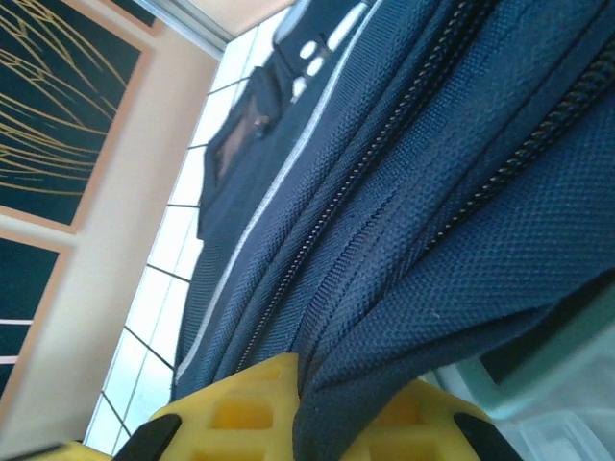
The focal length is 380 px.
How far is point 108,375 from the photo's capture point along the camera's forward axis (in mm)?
575

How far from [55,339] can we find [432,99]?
65.8cm

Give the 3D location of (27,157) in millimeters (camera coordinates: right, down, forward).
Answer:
(-395, -110, 531)

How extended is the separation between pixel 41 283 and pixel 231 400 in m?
0.61

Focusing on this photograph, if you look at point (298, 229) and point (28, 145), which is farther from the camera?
point (28, 145)

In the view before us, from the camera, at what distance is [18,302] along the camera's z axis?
532 millimetres

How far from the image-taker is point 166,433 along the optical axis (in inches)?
2.28

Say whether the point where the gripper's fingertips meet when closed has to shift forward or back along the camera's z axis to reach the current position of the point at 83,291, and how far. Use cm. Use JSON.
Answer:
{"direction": "forward", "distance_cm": 48.7}

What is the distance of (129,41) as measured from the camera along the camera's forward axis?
0.60 m

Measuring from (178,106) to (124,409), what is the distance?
484mm

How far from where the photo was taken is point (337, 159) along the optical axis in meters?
0.08

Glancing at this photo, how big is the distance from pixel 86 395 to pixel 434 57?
698 millimetres

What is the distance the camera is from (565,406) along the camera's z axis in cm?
16.2

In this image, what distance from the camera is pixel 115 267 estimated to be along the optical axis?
607 mm

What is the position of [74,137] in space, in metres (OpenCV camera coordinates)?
(-0.350, -0.146, 0.566)

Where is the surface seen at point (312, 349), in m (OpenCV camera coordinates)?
(0.001, 0.020, 0.066)

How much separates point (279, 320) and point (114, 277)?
0.60 metres

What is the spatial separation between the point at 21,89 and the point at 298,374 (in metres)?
0.64

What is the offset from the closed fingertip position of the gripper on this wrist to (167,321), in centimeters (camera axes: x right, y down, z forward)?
(-18.2, 7.8, 39.5)

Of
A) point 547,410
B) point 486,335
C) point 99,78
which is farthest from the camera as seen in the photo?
point 99,78

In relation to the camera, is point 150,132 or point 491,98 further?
point 150,132

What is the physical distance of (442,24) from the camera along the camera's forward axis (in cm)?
6.7

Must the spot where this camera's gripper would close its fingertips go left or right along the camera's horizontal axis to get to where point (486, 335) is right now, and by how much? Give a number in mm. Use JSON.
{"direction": "right", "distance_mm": 24}

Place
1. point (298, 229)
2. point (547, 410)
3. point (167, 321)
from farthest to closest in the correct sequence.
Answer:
point (167, 321)
point (547, 410)
point (298, 229)

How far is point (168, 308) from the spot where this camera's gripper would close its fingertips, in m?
0.45

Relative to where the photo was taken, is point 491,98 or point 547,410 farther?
point 547,410

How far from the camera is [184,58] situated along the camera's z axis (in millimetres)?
663
